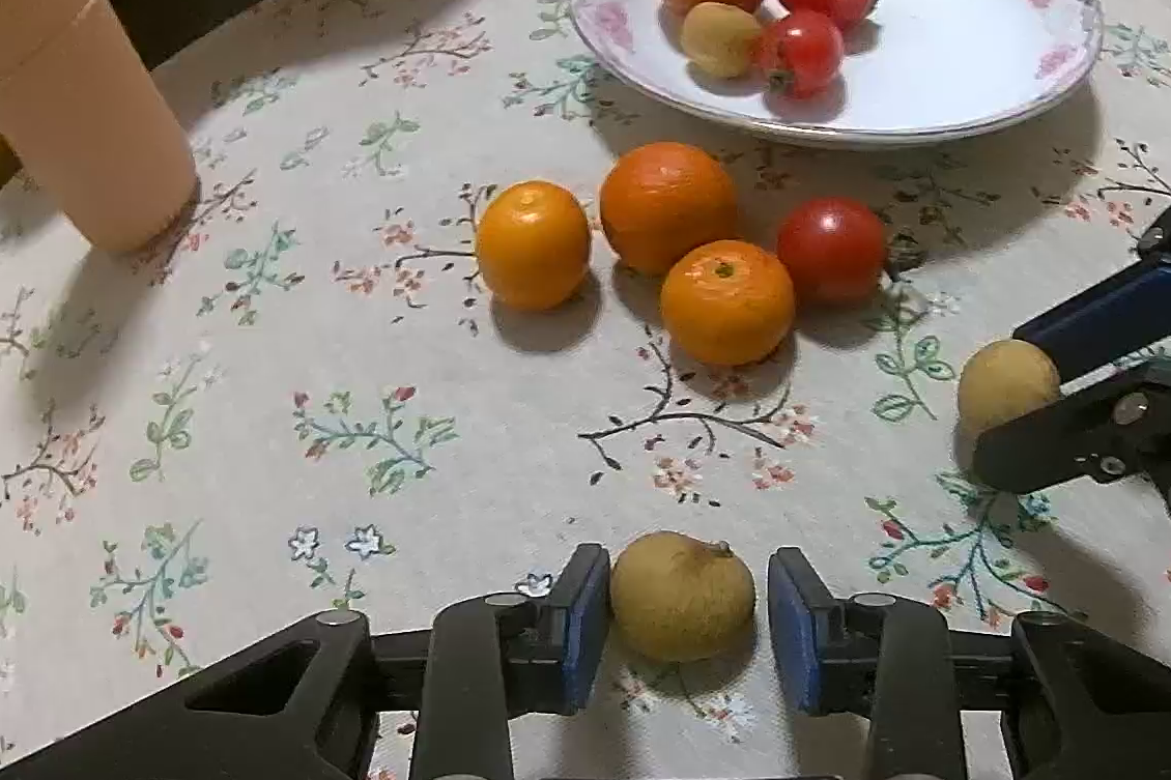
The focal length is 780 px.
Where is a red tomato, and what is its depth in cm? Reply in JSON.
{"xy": [829, 246], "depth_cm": 18.7}
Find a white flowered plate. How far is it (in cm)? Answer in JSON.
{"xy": [984, 26], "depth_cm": 24.8}
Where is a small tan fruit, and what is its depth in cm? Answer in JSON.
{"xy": [680, 596], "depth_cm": 14.5}
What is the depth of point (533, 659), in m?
0.105
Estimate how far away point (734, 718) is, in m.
0.155
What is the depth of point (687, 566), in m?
0.147
